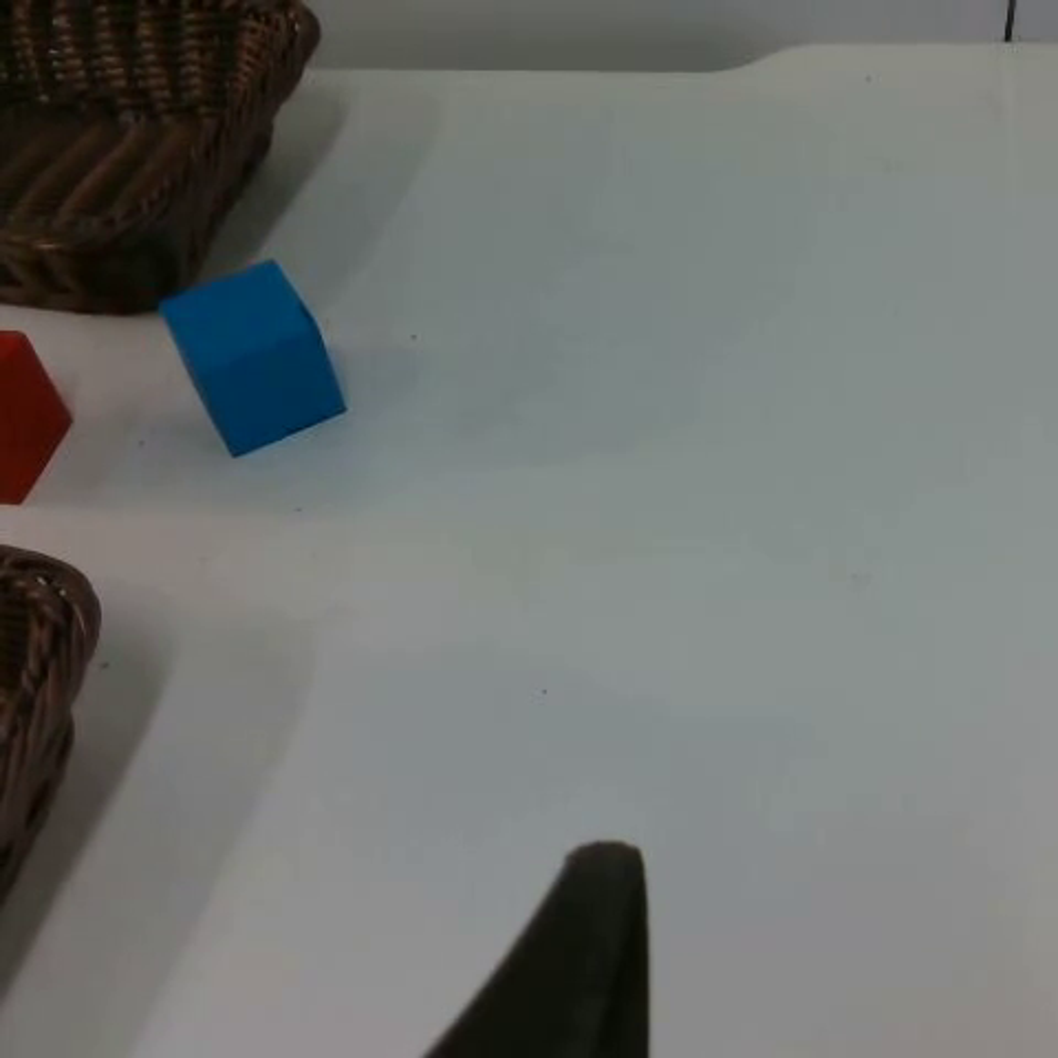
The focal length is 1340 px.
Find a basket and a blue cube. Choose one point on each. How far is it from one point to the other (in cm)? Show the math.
Basket: pixel (139, 104), depth ≈ 69.1 cm
Blue cube: pixel (247, 336), depth ≈ 52.4 cm
Gap in the image plane ≈ 18.3 cm
Depth gap = 69.1 - 52.4 = 16.7 cm
Total distance = √(gap in the image plane² + depth gap²) = √(18.3² + 16.7²) = 24.8 cm
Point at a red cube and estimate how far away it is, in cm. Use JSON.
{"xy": [36, 419], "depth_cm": 54.4}
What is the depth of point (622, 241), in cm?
63.0
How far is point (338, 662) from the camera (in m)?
0.48
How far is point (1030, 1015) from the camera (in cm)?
38.4
